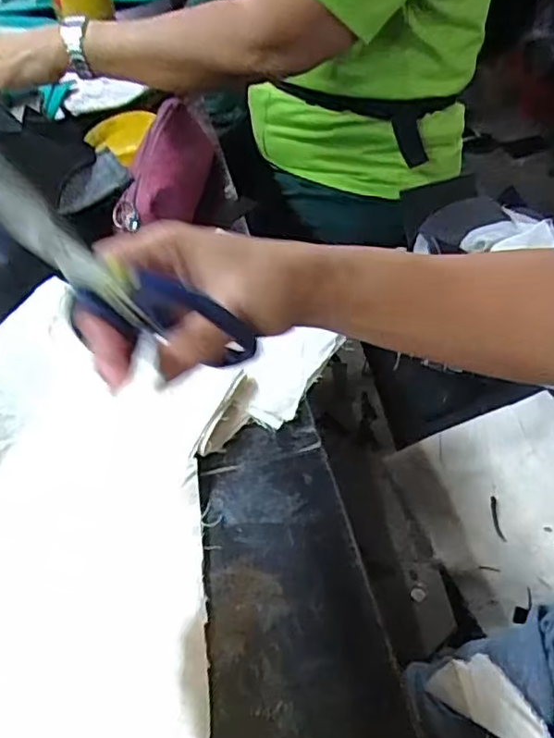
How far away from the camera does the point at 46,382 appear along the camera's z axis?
1.422ft

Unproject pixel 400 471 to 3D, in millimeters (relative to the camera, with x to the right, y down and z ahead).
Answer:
(134, 111, 670)

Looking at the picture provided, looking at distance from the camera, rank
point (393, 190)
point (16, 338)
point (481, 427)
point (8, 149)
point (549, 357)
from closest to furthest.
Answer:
point (549, 357) < point (16, 338) < point (8, 149) < point (481, 427) < point (393, 190)

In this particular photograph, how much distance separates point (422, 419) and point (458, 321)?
399mm

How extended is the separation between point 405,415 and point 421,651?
0.52m

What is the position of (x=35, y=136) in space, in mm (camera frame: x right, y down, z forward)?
(-205, -198, 559)

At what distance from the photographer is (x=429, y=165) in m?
0.87

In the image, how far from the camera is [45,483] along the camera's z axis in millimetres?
412

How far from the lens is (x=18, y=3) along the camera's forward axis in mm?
1124

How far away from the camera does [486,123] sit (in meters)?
2.20

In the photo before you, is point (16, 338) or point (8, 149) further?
point (8, 149)

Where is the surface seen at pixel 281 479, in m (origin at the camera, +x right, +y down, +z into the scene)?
(0.004, 0.077, 0.432)

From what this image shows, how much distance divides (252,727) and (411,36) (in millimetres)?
768

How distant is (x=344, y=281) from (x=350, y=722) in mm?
233

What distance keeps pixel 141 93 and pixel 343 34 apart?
0.868ft

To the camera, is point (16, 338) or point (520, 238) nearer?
point (16, 338)

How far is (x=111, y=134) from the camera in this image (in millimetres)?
786

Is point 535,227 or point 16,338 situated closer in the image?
point 16,338

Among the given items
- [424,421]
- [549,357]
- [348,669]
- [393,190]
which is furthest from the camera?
[393,190]

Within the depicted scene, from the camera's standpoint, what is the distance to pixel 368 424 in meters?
1.39

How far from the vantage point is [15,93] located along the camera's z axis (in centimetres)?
76.3

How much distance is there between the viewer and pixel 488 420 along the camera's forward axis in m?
0.68

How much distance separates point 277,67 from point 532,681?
660 millimetres
